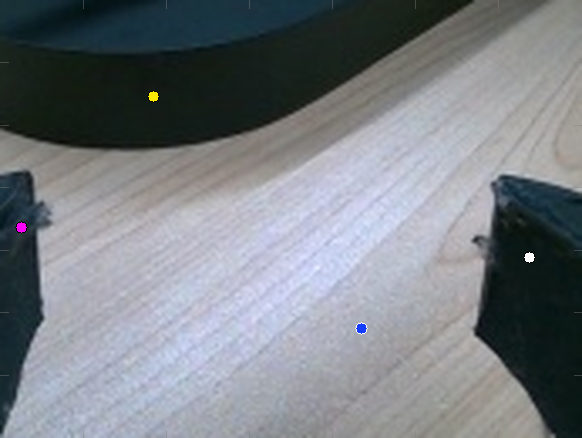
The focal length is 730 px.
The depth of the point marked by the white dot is 0.093 metres.
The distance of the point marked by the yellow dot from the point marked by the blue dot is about 0.070 metres.
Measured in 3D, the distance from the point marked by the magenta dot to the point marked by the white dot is 0.062 metres.
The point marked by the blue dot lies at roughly 0.155 metres from the camera.
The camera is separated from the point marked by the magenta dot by 0.088 metres.
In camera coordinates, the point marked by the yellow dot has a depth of 0.167 metres.
